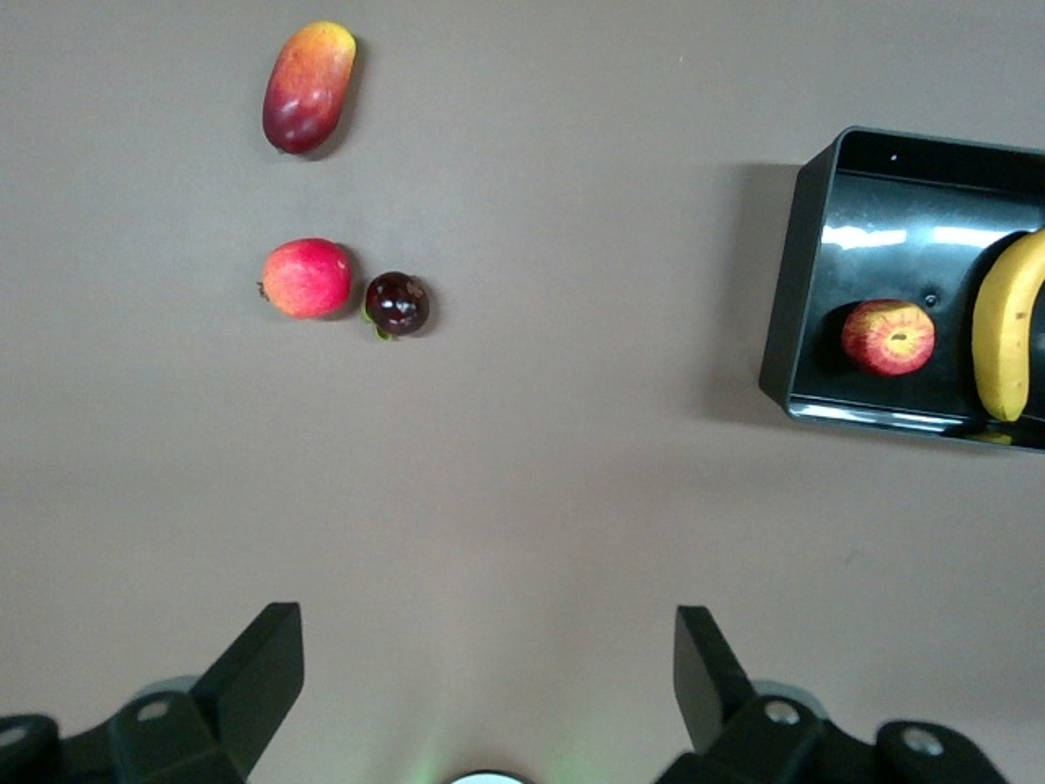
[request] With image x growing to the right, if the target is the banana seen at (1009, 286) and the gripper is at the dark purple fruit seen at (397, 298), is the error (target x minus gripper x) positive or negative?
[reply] Positive
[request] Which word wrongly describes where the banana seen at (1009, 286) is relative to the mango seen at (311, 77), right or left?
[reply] Left
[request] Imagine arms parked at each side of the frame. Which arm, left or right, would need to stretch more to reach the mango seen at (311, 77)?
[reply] Right
